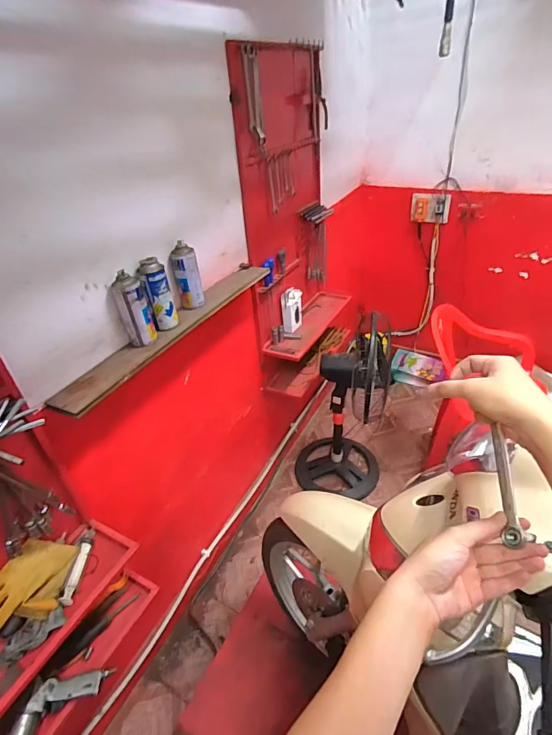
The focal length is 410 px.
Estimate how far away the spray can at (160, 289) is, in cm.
101.6
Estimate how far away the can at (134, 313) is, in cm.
95.6
